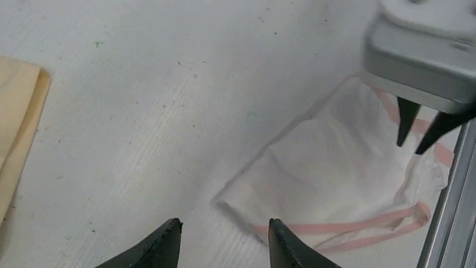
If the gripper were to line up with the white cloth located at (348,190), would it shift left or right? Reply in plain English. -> Compared with the jaws, the white cloth located at (348,190) is off to the right.
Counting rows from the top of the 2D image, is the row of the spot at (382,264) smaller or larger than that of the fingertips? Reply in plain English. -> The row number is larger for the spot at (382,264).
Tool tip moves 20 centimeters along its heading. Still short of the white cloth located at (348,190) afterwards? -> No
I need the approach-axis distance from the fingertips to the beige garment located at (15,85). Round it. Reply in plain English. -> Looking down the gripper's axis, the fingertips are behind the beige garment located at (15,85) by 13 centimeters.
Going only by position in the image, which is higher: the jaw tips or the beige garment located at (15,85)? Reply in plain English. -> In the image, the beige garment located at (15,85) appears higher than the jaw tips.
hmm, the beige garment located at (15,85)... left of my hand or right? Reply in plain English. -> To grasp the beige garment located at (15,85), the jaws have to slide left.
